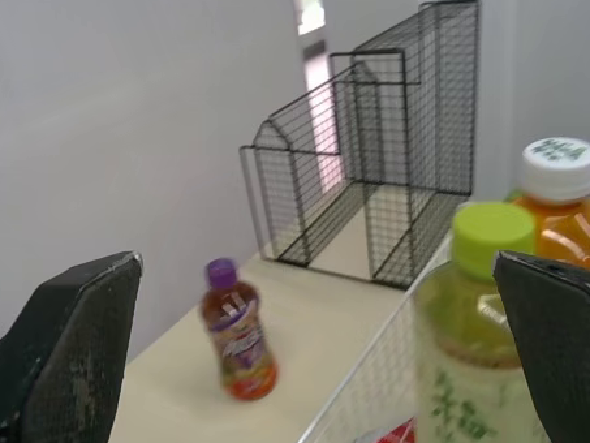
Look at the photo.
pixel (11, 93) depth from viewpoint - 572 millimetres
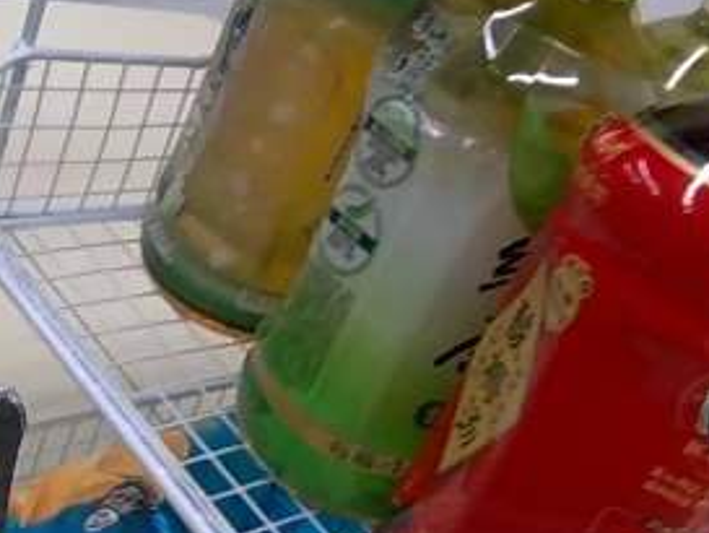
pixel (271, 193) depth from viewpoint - 292 millimetres
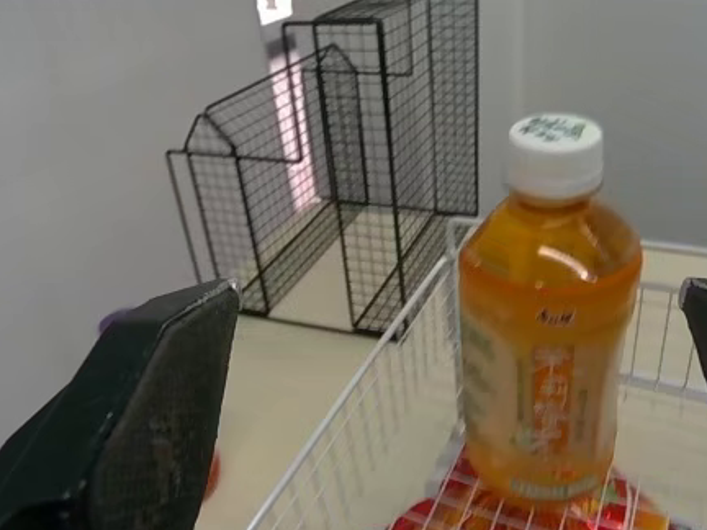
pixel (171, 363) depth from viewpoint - 75 millimetres
